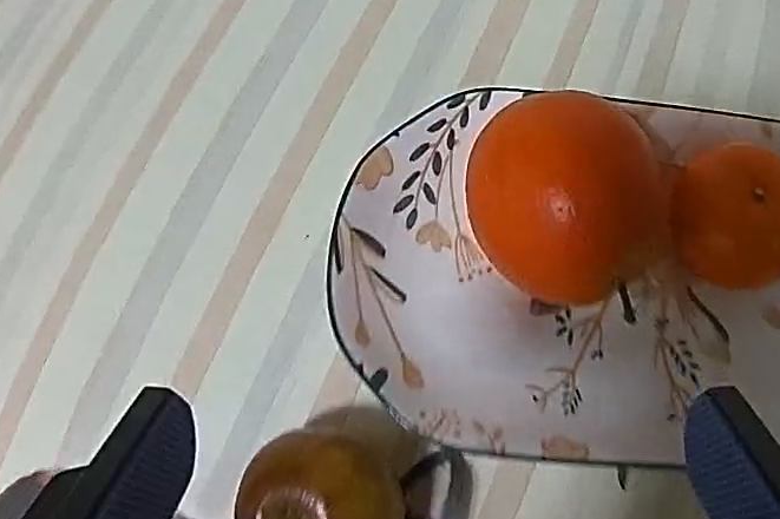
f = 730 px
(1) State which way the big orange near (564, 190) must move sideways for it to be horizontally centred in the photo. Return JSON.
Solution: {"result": "left"}
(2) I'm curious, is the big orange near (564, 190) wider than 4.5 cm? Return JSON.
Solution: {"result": true}
